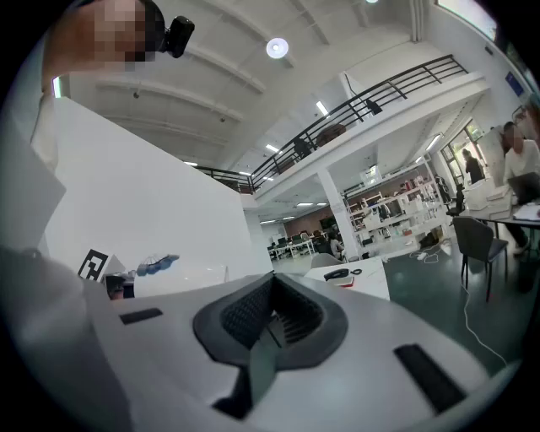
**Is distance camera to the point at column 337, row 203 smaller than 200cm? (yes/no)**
no

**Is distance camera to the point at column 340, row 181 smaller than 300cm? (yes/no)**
no

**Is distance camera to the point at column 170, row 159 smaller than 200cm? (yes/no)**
yes

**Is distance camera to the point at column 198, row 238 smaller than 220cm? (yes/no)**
yes

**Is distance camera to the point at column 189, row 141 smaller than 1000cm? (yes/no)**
yes

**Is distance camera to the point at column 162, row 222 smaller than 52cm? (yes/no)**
no

